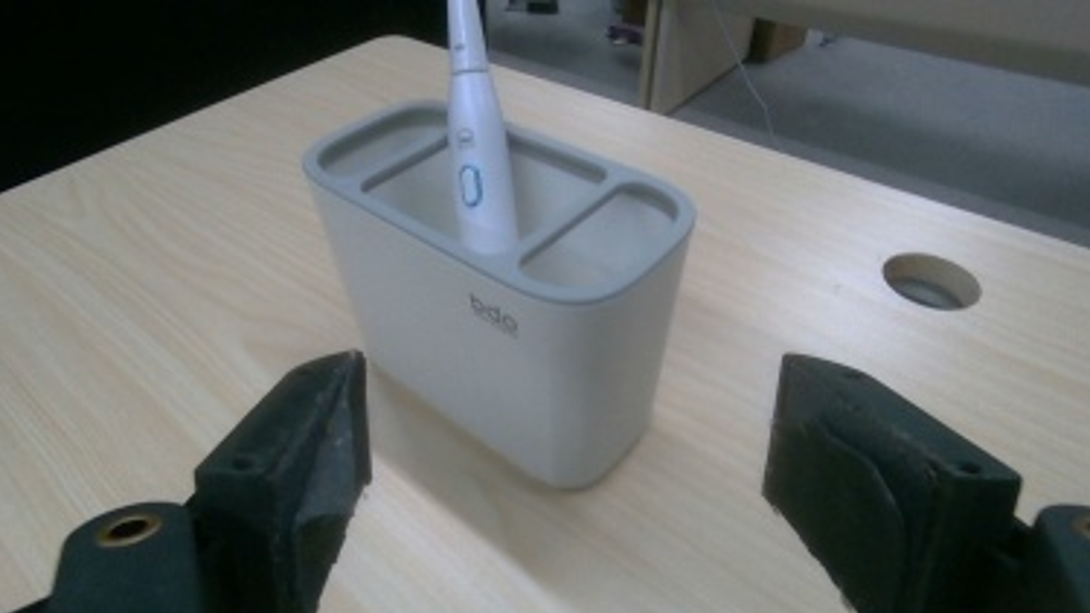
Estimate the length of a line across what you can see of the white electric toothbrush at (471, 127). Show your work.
True size ≈ 2.0 cm
Edge pixels: (450, 130), (502, 124)
Size in the image = √((502 - 450)² + (130 - 124)²) = 52 px
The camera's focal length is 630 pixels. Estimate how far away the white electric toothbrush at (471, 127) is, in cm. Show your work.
Depth = focal length · true size / size in the image = 630 · 2.0 / 52 = 24.2 cm
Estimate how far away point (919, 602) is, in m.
0.07
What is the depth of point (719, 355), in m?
0.32
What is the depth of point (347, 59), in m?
0.60
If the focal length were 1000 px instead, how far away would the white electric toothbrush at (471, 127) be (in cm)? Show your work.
Depth = focal length · true size / size in the image = 1000 · 2.0 / 52 = 38.5 cm
